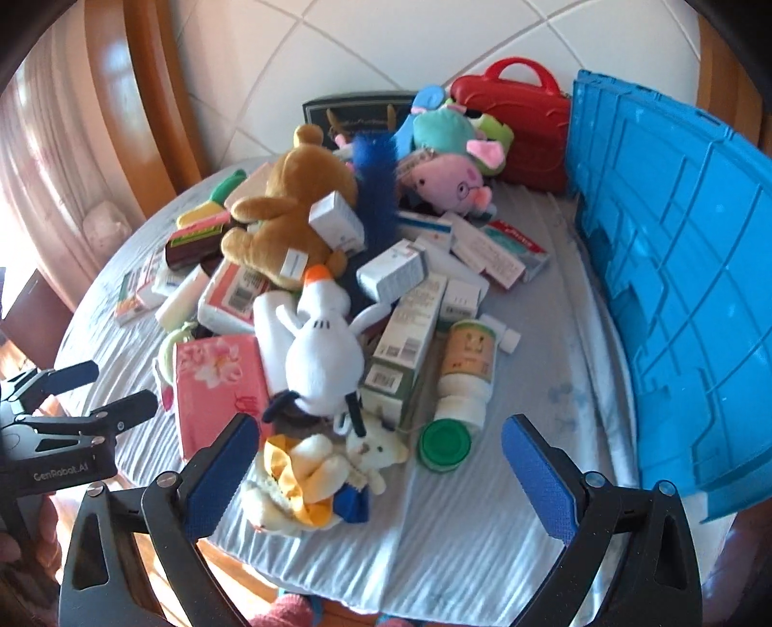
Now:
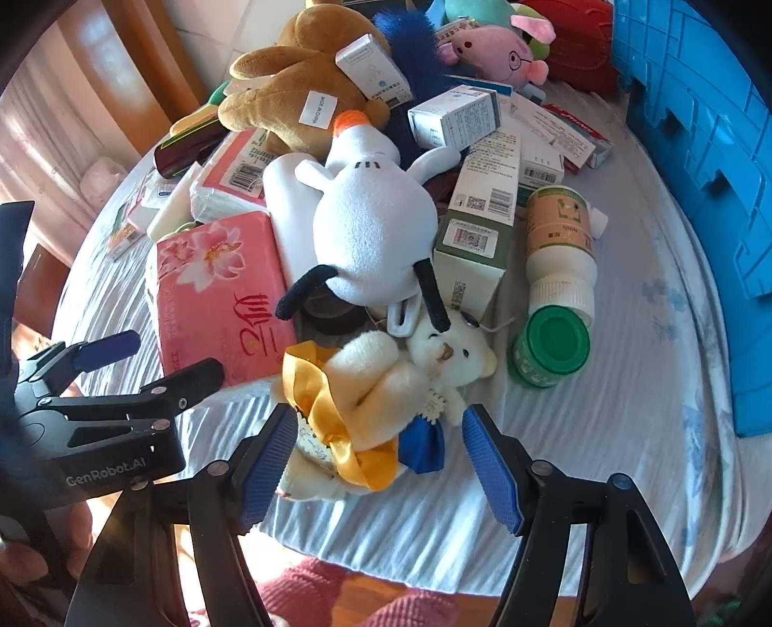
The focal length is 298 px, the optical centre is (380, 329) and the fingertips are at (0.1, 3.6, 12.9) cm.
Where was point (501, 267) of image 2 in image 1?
[401, 399]
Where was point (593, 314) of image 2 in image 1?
[482, 422]
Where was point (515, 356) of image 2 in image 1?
[420, 450]
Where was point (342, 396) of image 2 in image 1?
[298, 470]
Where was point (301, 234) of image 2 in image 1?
[278, 360]
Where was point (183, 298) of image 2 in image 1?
[198, 391]
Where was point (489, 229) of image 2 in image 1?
[397, 371]
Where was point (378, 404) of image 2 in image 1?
[319, 478]
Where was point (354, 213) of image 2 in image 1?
[310, 363]
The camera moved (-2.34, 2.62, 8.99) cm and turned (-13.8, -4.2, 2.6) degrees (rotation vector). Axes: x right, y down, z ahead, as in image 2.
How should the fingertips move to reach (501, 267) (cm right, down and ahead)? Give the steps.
Match in image 1: (401, 399)
Lens distortion: too large to triangulate
Depth: about 12.5 cm
Right of the camera: about 5.5 cm
Down from the camera: about -2.8 cm
Offset = (right, down, depth) - fingertips = (5.5, -2.8, 12.5) - (0.1, 3.6, 12.9) = (5.4, -6.4, -0.4) cm
If I closed now, would that point be between the fingertips? no
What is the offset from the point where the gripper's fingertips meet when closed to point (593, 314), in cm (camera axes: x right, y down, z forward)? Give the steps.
Match in image 1: (482, 422)
Lens distortion: too large to triangulate
Depth: about 14.3 cm
Right of the camera: about 12.5 cm
Down from the camera: about -0.9 cm
Offset = (right, down, depth) - fingertips = (12.5, -0.9, 14.3) - (0.1, 3.6, 12.9) = (12.4, -4.5, 1.4) cm
If I closed now, would that point be between the fingertips? no
